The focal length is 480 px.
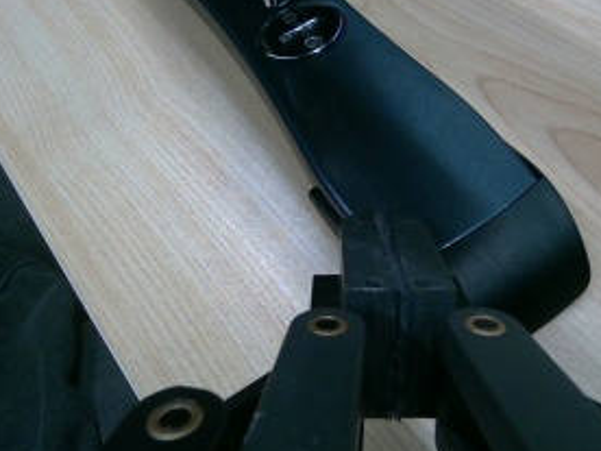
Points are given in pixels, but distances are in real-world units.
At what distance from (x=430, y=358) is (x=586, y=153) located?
0.09m

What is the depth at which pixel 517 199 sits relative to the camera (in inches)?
4.39

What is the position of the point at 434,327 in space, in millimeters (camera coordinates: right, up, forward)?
(21, -16, 73)

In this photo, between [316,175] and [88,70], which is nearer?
[316,175]

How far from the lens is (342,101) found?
0.14 meters

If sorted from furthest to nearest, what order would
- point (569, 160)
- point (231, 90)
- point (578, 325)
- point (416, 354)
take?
1. point (231, 90)
2. point (569, 160)
3. point (578, 325)
4. point (416, 354)

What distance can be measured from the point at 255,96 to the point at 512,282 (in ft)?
0.33

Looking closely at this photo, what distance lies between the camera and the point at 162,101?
166 millimetres

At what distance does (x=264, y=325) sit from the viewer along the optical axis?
123 mm

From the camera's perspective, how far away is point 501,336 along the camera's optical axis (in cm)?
6.4

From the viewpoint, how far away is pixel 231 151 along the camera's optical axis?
151mm

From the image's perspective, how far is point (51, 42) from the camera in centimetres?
19.1

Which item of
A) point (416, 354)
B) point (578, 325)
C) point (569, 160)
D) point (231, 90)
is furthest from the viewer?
point (231, 90)

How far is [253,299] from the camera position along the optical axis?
12.7 cm

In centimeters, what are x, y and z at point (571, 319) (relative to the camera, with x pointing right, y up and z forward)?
(6.6, -2.3, 11.0)

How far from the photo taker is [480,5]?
16.3 cm

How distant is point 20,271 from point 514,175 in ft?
0.80

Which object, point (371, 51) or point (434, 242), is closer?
point (434, 242)

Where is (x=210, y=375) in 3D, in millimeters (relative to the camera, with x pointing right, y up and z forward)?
(-22, -37, 120)

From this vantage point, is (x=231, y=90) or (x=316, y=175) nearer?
(x=316, y=175)

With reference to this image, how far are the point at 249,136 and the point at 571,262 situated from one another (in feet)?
0.33

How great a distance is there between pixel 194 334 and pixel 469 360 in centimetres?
8.2

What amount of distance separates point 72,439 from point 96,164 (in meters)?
0.10
